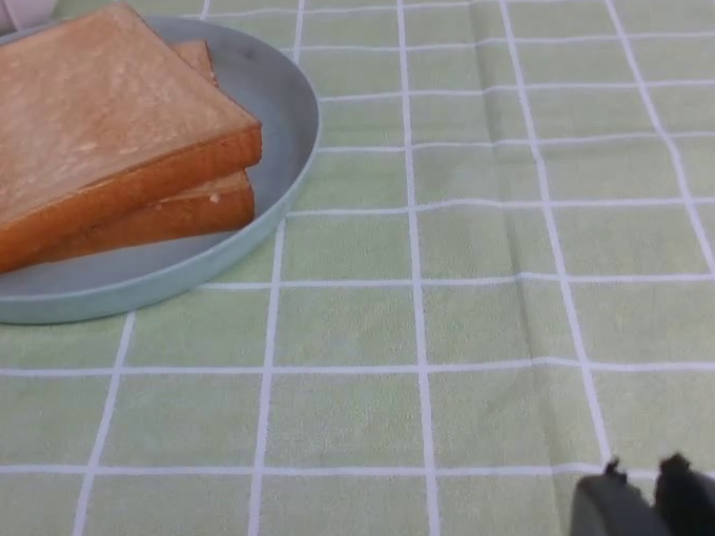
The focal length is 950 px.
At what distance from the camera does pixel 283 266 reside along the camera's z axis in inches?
12.98

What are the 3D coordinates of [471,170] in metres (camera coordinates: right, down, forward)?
(0.042, -0.036, 0.367)

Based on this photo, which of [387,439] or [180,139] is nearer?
[387,439]

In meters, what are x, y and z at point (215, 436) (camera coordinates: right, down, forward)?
(-0.041, 0.049, 0.274)

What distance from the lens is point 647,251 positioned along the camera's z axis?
329mm

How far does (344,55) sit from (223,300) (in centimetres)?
16.4

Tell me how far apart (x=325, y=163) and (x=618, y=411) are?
0.502 feet

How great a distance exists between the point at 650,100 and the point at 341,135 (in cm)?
12.3

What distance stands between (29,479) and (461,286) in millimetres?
149

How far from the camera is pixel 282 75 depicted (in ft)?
1.288

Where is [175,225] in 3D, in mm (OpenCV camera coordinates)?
(-64, -15, 334)

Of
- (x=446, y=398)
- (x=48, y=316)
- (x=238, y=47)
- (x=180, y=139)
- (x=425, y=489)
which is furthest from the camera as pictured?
(x=238, y=47)

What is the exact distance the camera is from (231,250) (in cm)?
31.3

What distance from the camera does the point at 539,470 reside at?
264 millimetres

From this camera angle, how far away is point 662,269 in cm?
32.3

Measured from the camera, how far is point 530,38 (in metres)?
0.438

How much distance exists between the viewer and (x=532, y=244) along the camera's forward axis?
13.15 inches

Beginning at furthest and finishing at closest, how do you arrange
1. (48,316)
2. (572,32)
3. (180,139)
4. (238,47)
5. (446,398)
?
(572,32) → (238,47) → (180,139) → (48,316) → (446,398)

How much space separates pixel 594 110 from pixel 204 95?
6.13 inches

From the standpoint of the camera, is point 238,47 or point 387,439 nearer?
point 387,439

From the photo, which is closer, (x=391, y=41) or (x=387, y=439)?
(x=387, y=439)

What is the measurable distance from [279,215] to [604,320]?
0.111m

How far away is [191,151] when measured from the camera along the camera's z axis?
0.324 metres
